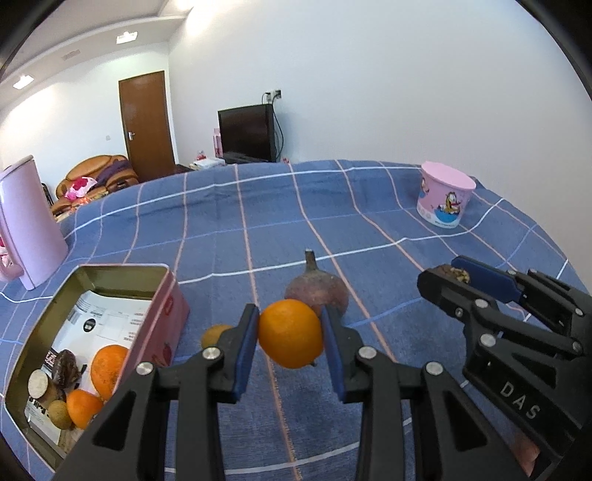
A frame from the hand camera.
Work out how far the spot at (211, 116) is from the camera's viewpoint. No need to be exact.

216 centimetres

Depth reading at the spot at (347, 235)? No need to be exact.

29 centimetres

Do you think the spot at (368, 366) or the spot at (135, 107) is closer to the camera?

The spot at (368, 366)

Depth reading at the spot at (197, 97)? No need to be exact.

225 centimetres

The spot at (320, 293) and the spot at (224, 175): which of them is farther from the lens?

The spot at (224, 175)

